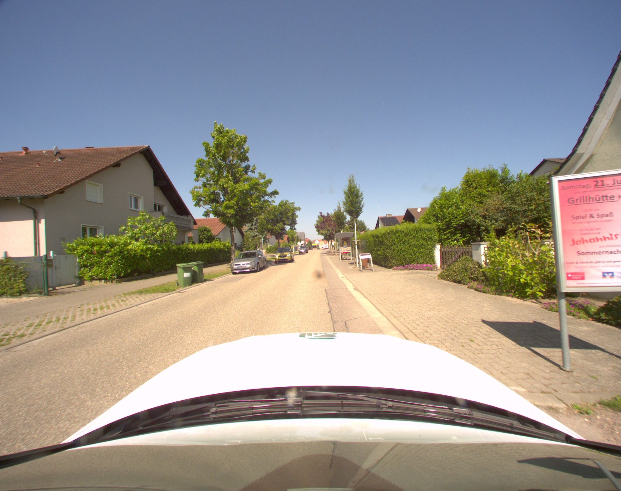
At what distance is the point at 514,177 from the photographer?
13862mm

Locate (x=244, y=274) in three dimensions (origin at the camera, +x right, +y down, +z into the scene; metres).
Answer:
(-4.38, 1.84, 14.37)

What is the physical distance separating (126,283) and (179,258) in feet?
18.9

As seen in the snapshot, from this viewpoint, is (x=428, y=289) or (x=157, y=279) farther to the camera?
(x=157, y=279)

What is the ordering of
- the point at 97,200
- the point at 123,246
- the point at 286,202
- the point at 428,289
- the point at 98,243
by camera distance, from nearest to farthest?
1. the point at 428,289
2. the point at 98,243
3. the point at 123,246
4. the point at 97,200
5. the point at 286,202

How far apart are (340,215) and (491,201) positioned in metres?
14.1

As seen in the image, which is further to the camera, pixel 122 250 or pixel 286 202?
pixel 286 202

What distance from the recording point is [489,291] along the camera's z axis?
20.3 feet

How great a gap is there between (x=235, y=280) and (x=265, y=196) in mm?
8919

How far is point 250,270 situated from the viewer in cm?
1473

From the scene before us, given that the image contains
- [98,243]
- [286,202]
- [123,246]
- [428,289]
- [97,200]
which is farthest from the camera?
[286,202]

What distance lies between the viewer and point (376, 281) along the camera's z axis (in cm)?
932

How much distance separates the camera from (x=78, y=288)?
10844 millimetres

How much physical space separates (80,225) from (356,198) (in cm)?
1683

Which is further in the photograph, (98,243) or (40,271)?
(98,243)

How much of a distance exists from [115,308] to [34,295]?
18.1 feet

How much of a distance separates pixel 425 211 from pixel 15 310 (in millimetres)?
19539

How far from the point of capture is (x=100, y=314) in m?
6.22

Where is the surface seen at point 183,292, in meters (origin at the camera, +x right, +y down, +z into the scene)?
(-5.20, 1.88, 9.21)

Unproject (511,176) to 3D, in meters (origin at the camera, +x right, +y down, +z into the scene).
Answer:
(11.98, -4.07, 14.13)

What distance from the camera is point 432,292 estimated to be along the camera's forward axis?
6.67m

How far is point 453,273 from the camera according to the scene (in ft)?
26.7

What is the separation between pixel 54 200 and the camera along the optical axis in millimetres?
12475
